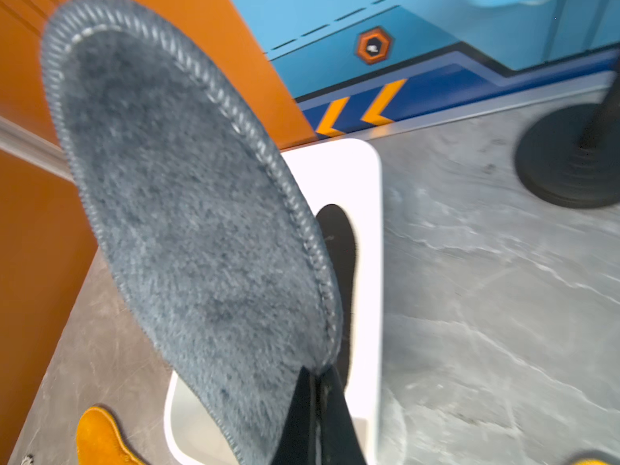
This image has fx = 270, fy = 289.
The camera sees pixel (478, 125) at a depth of 342 millimetres.
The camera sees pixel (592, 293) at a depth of 236 millimetres.
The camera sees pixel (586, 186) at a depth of 255 millimetres.
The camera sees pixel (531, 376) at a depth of 236 millimetres.
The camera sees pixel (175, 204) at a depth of 95 millimetres.
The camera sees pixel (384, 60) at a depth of 342 millimetres.
